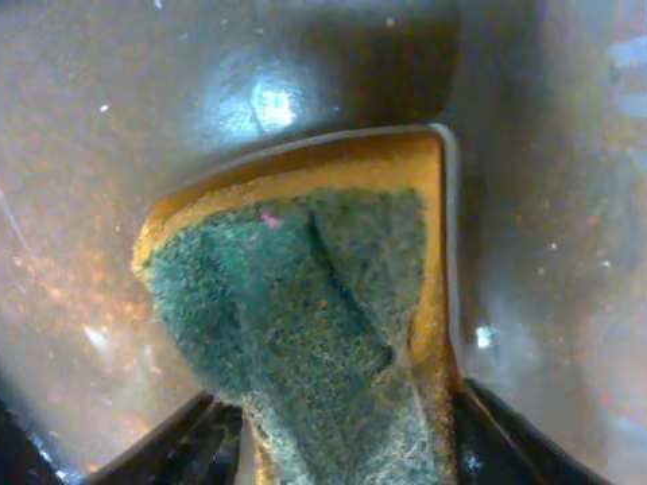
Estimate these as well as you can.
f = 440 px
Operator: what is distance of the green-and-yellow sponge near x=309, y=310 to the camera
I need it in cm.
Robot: 7.0
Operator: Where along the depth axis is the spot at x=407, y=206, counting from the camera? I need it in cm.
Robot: 6.5
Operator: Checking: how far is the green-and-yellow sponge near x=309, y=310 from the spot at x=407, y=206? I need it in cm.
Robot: 2.2
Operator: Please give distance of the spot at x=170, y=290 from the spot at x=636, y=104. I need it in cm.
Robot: 8.7
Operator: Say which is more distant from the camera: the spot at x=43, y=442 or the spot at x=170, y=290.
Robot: spot at x=43, y=442
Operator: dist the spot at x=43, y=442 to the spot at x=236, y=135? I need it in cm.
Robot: 10.0
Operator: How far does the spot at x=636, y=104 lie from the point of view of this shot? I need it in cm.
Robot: 7.5
